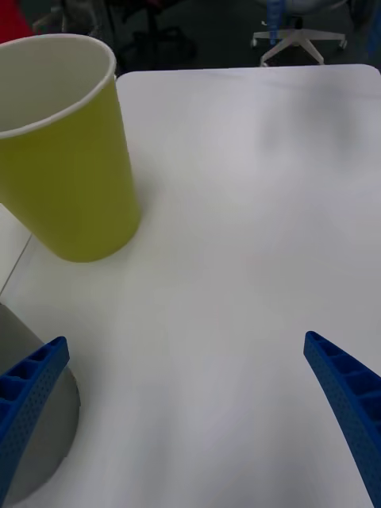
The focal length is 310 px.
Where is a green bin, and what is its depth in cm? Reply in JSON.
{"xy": [71, 175], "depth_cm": 32.3}
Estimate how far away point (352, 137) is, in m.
0.551
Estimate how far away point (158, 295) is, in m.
0.416
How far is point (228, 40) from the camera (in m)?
2.586
